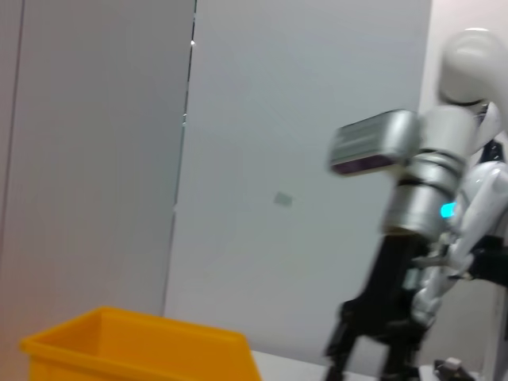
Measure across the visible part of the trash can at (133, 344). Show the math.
Real span ≈ 22.9 cm
Endpoints: (20, 344), (247, 344)
Apparent span = 247 - 20 = 227 px
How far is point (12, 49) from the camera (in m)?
0.48
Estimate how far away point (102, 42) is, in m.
0.62
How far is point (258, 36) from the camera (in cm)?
83.4
